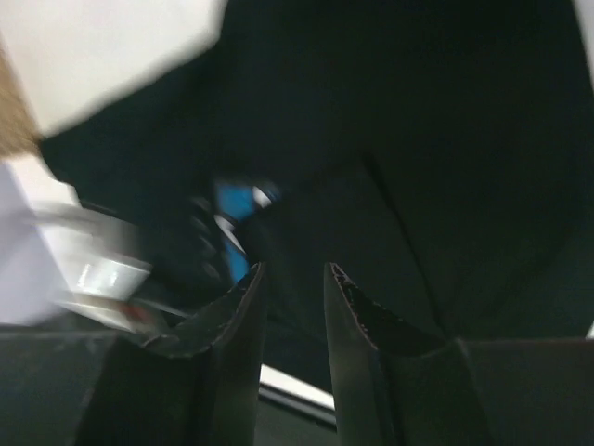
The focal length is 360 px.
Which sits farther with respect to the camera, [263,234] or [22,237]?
[22,237]

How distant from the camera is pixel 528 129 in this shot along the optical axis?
19.9cm

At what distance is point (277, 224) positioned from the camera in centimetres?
34.0

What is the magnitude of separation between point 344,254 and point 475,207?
0.368 ft

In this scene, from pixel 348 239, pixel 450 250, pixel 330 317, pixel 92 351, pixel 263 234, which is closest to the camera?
pixel 92 351

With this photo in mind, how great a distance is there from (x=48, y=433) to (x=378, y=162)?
24.9 centimetres

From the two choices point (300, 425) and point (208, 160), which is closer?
point (208, 160)

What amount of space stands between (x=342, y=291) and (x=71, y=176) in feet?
1.867

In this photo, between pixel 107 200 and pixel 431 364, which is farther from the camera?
pixel 107 200

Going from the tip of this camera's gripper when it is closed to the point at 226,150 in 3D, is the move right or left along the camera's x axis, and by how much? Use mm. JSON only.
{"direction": "left", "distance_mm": 65}

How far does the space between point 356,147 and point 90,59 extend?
33.7 centimetres

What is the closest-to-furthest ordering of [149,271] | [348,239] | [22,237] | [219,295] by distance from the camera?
[348,239] < [219,295] < [149,271] < [22,237]

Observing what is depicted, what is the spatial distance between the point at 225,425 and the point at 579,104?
21.9 centimetres

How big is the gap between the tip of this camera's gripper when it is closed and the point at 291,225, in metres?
0.181

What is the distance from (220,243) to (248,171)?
0.349 ft

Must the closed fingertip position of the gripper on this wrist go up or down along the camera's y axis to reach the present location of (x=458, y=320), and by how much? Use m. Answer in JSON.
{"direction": "down", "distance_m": 0.052}

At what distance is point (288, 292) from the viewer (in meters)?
0.369

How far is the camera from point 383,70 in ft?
0.752

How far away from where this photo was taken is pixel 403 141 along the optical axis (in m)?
0.240

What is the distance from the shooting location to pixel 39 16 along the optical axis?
42.5 cm

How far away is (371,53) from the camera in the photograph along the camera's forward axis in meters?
0.230

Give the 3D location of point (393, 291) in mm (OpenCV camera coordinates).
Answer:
(78, 52, 295)

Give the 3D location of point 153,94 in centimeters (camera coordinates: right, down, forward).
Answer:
(-14.6, -13.5, 36.4)

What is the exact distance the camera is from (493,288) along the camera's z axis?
247 millimetres

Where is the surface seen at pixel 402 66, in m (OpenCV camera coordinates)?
(0.064, -0.100, 0.222)

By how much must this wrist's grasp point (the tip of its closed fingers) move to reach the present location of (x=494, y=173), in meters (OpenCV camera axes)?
(0.120, -0.051, 0.068)

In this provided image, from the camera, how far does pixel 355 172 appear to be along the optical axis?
0.271 m
